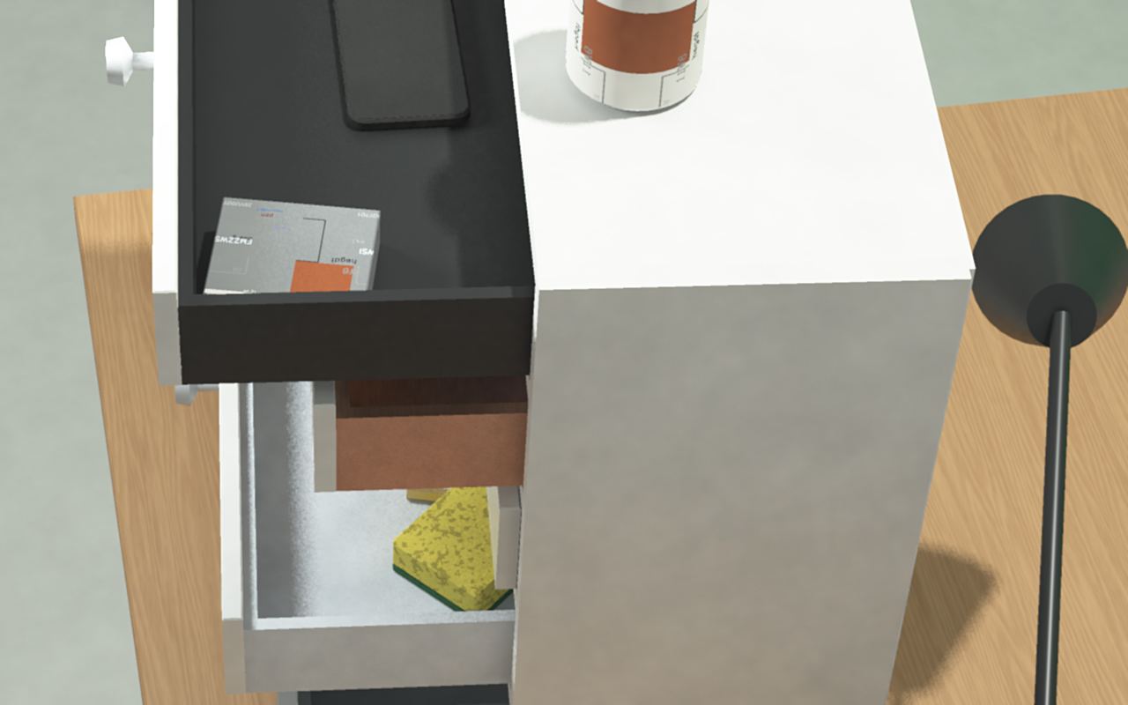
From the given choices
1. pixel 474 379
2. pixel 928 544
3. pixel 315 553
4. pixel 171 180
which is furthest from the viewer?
pixel 928 544

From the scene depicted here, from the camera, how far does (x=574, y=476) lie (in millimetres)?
1686

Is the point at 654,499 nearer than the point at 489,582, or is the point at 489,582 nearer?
the point at 654,499

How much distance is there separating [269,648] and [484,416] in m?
0.23

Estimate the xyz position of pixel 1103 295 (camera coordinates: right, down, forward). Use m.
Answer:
(0.312, -0.033, 1.806)

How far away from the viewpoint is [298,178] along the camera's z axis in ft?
5.75

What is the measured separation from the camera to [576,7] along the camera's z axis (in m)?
1.65

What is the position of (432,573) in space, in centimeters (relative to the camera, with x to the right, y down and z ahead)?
(-7.9, 13.3, 187.8)

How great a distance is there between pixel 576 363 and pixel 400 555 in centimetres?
31.1

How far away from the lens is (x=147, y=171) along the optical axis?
3.64 m

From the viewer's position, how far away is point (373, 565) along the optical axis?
1909mm

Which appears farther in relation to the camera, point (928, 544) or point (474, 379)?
point (928, 544)

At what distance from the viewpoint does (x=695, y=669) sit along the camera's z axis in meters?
1.82

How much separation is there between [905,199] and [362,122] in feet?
1.08

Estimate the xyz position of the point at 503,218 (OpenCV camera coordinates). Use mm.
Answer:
(-34, -75, 1738)

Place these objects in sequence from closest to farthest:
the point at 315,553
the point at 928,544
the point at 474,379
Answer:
the point at 474,379 → the point at 315,553 → the point at 928,544

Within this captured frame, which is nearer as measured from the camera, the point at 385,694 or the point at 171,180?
the point at 171,180

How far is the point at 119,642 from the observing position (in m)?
3.17

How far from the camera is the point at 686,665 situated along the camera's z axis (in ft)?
5.96

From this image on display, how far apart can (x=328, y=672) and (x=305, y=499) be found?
0.482 feet

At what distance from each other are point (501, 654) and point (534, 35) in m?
0.37

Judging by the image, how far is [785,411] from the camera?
1663mm

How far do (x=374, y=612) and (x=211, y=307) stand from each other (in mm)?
340
